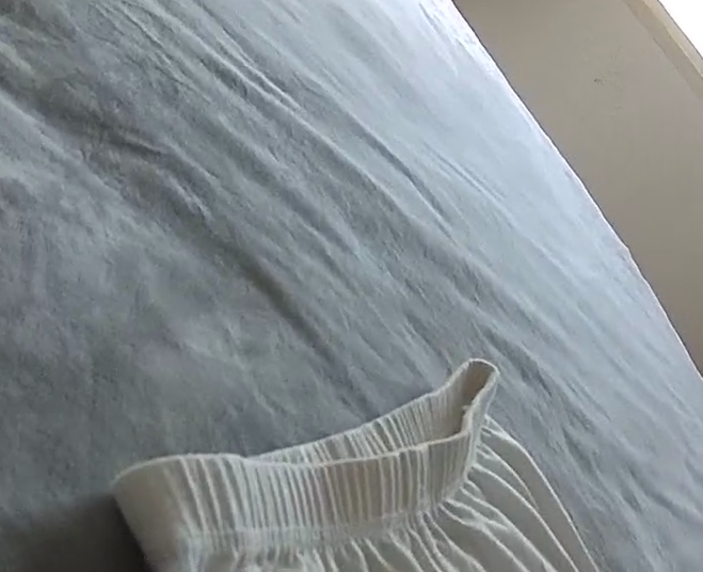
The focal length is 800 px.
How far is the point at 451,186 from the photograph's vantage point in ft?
1.985

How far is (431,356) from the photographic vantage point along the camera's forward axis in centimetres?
37.9

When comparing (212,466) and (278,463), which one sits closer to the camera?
(212,466)

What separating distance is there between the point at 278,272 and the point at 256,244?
14 mm

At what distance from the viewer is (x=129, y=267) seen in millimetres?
230

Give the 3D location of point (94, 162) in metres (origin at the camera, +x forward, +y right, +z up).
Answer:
(0.253, -0.083, 0.042)

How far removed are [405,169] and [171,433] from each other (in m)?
0.362

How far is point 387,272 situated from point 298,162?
0.070 metres

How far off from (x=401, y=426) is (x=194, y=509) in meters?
0.111

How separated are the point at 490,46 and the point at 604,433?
7.243 ft

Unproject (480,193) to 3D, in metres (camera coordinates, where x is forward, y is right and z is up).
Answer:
(0.676, 0.111, 0.080)

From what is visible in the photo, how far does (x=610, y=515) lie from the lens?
48.4 cm

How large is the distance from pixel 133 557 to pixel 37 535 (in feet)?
0.077

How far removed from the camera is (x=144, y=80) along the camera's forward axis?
31.5cm

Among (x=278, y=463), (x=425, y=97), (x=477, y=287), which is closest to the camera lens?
(x=278, y=463)

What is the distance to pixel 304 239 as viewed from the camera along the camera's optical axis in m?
0.340

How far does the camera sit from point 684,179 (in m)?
2.445

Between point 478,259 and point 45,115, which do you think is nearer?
point 45,115

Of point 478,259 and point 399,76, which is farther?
point 399,76

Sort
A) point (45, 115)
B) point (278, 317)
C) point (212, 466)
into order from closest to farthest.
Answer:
point (212, 466) → point (45, 115) → point (278, 317)

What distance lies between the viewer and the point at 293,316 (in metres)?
0.288

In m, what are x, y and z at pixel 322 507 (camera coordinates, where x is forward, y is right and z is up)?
(0.207, -0.007, -0.059)

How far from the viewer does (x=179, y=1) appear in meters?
0.407
